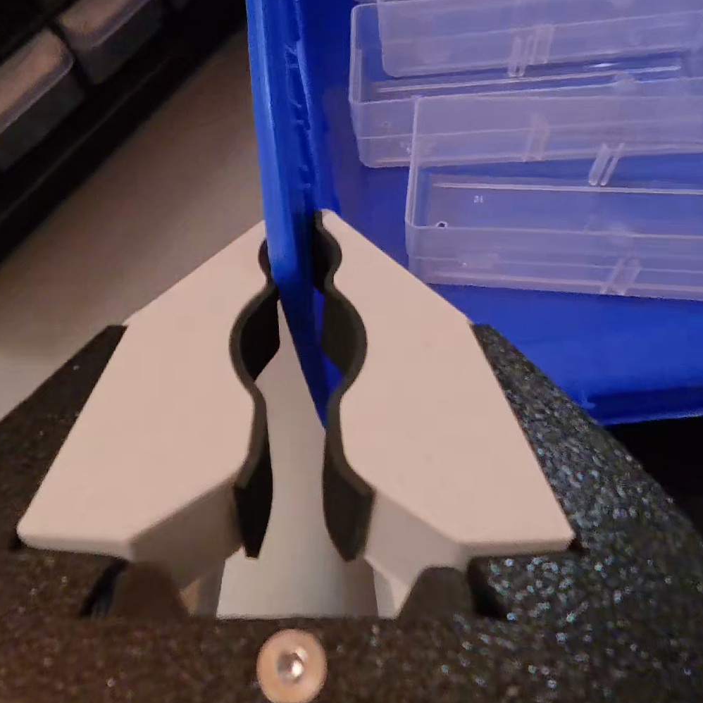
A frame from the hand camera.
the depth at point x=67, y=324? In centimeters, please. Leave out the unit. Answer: 22.1
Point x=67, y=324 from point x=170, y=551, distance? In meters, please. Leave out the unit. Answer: 0.185
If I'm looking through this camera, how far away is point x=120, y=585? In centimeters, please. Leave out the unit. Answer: 6.2
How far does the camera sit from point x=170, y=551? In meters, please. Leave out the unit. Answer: 0.067
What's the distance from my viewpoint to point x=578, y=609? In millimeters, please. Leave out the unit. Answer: 65
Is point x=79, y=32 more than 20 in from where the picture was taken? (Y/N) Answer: N
